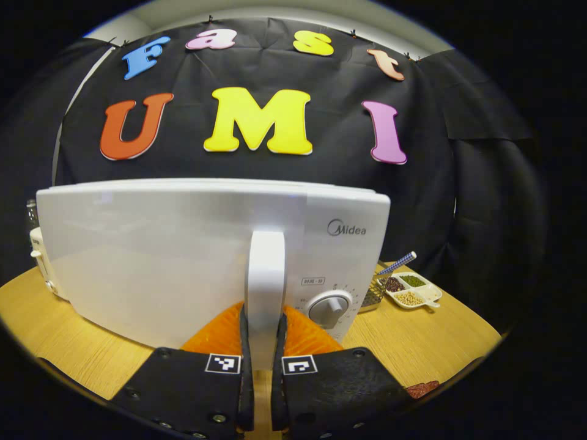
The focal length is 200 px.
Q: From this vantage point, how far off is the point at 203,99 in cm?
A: 47.9
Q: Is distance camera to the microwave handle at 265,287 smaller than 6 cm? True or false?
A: False.
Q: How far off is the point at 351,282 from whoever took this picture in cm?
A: 14.7
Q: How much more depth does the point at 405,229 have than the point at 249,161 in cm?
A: 10.5
